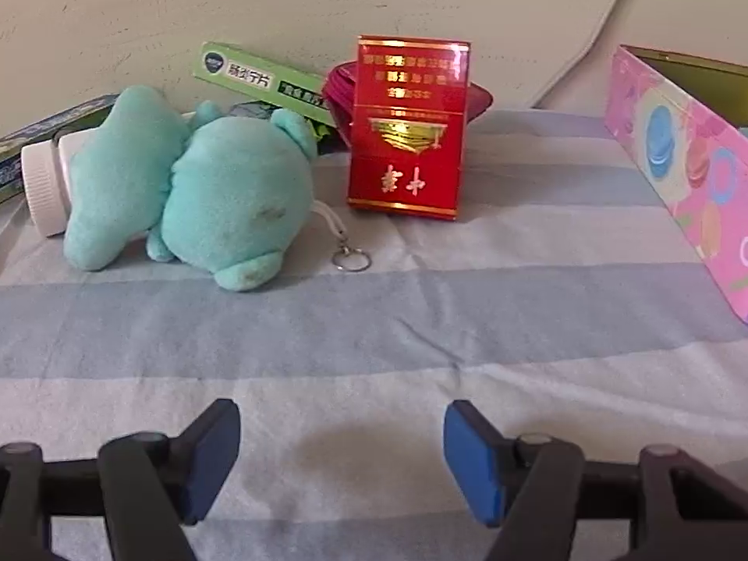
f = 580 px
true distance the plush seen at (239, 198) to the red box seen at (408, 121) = 3.8 inches
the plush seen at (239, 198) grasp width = 2.4 inches
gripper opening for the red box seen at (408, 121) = 2.2 inches
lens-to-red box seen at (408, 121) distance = 10.8 inches
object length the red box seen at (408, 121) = 3.4 inches
